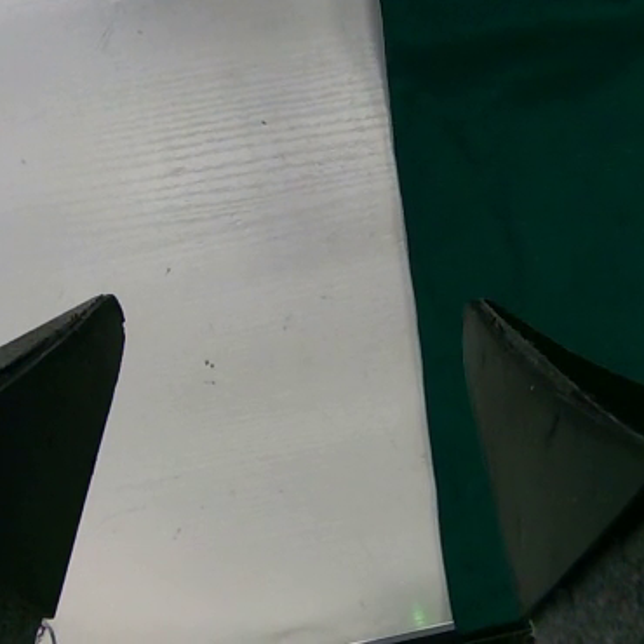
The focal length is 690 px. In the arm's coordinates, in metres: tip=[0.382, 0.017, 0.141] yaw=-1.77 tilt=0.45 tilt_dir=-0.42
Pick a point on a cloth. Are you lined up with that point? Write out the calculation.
Cloth: pixel (630, 51)
Where the gripper would land: (274, 135)
Error right in the picture: about 0.133 m
Error up in the picture: about 0.031 m
Picture right, in the arm's axes = (cos(yaw), sin(yaw)) = (cos(-1.77), sin(-1.77)) = (-0.198, -0.980)
Picture up, in the arm's axes = (-sin(yaw), cos(yaw)) = (0.980, -0.198)
Move = error right * picture right + error up * picture up = 0.133 * (-0.198, -0.980) + 0.031 * (0.980, -0.198) = (0.004, -0.136) m
Target = tip + move = (0.382, 0.017) + (0.004, -0.136) = (0.386, -0.119) m
Length of the move = sqrt(0.004^2 + (-0.136)^2) = 0.136 m
Lined up (within 0.02 m)? 0.136 >= 0.02, so no
